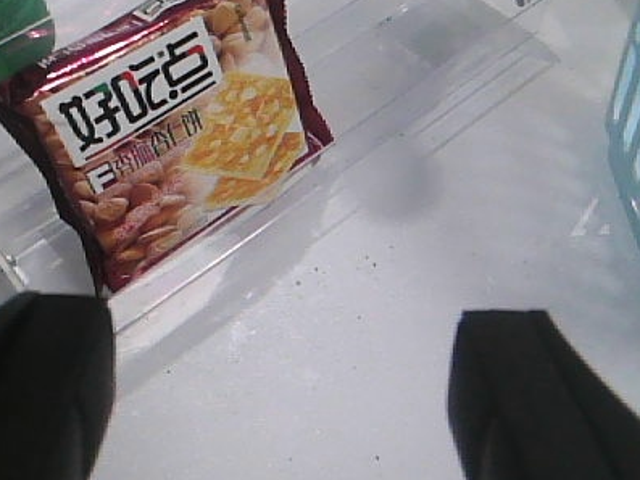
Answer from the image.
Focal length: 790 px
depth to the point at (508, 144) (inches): 17.9
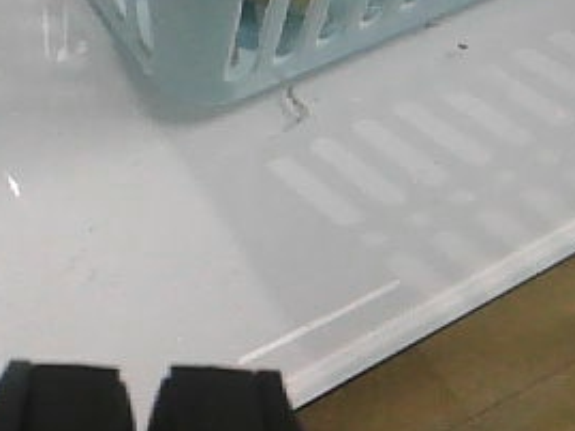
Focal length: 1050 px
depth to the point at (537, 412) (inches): 45.8
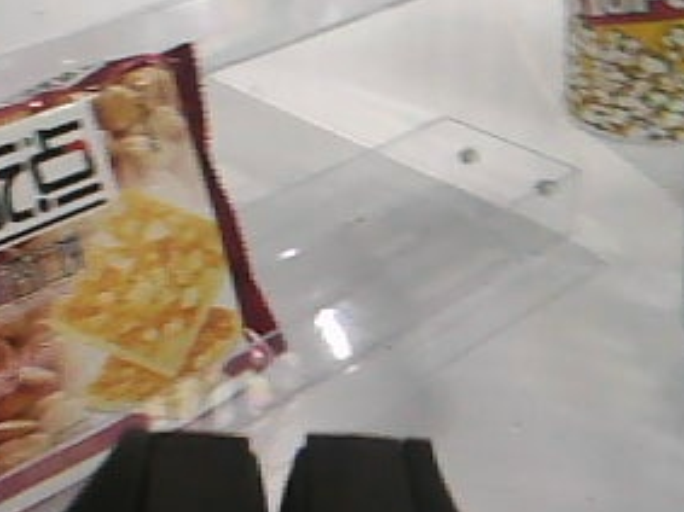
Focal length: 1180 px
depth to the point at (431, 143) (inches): 24.4
